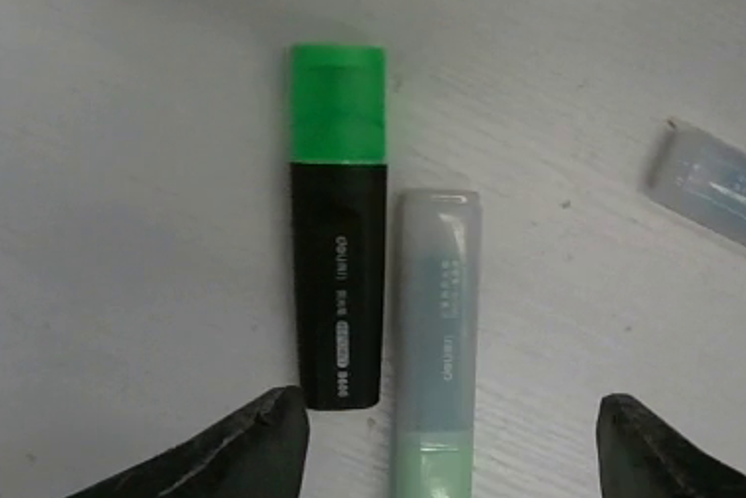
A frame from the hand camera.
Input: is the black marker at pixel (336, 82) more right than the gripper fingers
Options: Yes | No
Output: No
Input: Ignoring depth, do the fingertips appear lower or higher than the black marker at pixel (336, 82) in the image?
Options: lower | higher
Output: lower
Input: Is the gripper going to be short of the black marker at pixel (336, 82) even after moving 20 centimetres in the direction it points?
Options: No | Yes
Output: No
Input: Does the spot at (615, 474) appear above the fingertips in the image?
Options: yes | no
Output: no
